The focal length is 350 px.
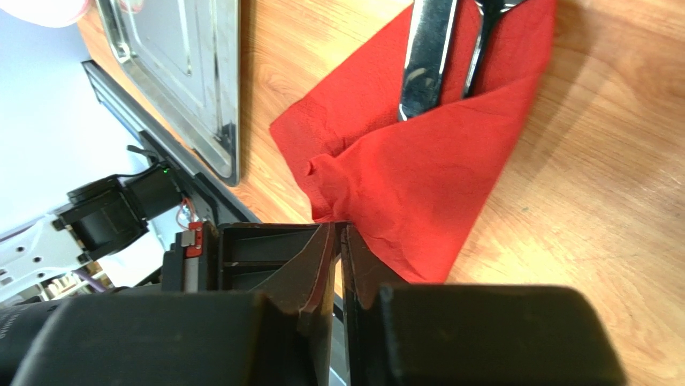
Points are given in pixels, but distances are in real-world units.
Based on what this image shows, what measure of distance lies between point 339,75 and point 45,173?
0.757 m

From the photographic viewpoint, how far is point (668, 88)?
99 mm

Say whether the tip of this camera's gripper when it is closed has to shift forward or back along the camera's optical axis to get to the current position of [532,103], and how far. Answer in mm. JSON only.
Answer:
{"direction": "back", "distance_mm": 24}

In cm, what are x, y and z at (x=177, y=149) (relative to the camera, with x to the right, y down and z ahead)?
(-22.6, -6.0, 48.4)

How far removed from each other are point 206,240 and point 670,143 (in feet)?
0.627

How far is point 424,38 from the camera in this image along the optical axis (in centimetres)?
13.7

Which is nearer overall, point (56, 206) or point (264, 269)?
point (264, 269)

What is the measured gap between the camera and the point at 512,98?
0.124 metres

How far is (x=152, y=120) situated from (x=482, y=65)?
0.494 m

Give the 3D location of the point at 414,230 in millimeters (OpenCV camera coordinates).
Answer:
(40, 20, 181)

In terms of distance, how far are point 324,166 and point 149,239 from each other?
873 mm

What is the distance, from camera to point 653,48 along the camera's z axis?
0.097m

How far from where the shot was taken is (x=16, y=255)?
0.357 meters

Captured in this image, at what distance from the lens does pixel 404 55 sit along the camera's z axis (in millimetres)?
152

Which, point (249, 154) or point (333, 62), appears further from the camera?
point (249, 154)

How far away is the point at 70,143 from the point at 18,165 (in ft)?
0.288

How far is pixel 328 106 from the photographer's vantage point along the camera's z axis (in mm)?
203

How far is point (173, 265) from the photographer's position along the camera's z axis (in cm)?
17.2

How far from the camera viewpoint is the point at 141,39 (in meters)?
0.360

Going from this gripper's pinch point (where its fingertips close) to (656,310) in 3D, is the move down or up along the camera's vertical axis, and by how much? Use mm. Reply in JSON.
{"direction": "down", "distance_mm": 28}

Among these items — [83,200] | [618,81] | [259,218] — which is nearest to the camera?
[618,81]

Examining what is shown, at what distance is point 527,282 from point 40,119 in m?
0.791

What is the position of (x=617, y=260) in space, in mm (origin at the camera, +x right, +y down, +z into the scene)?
(107, 26, 131)

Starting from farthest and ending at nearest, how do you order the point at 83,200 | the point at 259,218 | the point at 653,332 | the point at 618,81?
the point at 83,200 → the point at 259,218 → the point at 653,332 → the point at 618,81

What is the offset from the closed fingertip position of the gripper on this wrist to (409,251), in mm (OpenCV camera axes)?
(40, 15, 38)

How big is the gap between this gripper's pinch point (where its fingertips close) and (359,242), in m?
0.033

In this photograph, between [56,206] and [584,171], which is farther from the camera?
[56,206]
